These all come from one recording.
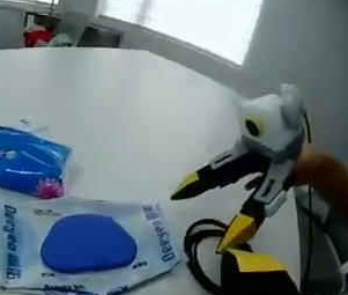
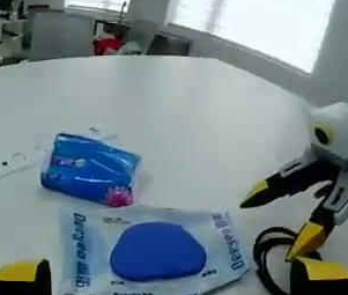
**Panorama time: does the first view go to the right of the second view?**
yes

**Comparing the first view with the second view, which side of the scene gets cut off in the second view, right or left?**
right

